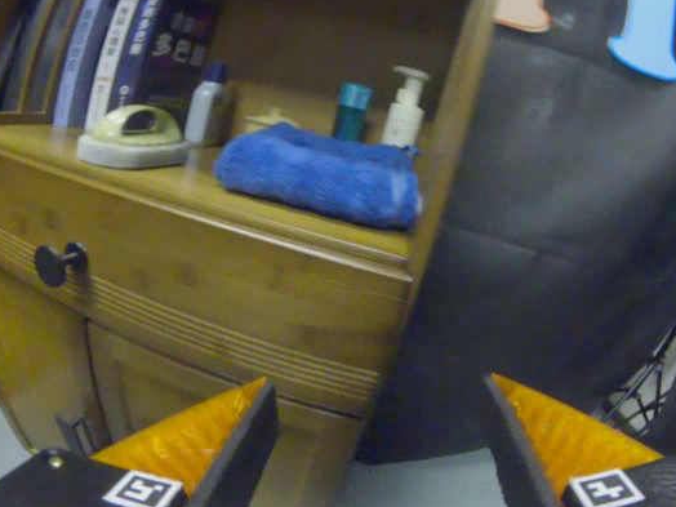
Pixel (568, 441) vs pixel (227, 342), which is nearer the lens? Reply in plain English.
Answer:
Between pixel (568, 441) and pixel (227, 342), the one more in the foreground is pixel (568, 441).
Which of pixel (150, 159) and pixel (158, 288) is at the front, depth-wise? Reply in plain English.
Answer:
Measured from the camera, the closer of pixel (150, 159) and pixel (158, 288) is pixel (158, 288).
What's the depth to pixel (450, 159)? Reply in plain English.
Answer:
From the lens, pixel (450, 159) is about 26.5cm away.
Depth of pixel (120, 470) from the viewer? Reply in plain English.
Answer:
Measured from the camera, pixel (120, 470) is 7.7cm away.
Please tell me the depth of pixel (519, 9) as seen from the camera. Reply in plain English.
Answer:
The photo places pixel (519, 9) at a depth of 54.3cm.
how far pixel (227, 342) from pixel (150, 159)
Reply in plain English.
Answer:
Pixel (227, 342) and pixel (150, 159) sit about 20.6cm from each other.
